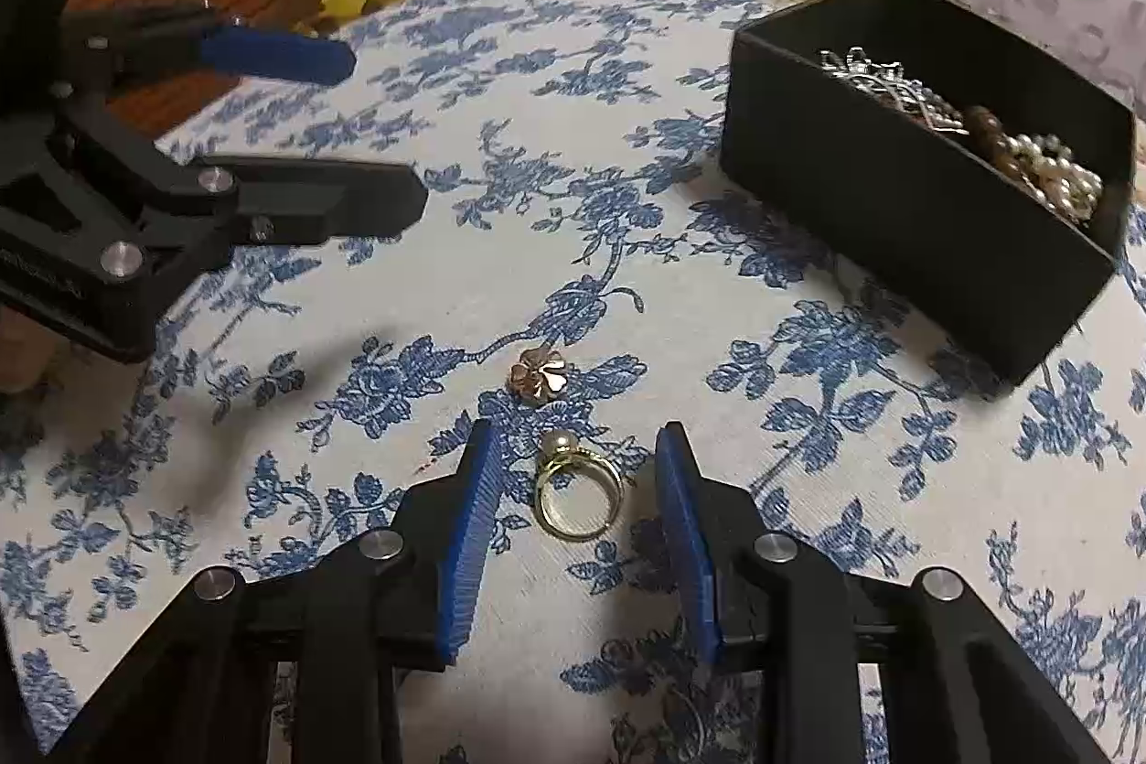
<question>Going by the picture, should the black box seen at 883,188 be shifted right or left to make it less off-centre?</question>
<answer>left</answer>
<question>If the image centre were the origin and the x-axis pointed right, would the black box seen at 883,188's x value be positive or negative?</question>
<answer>positive</answer>
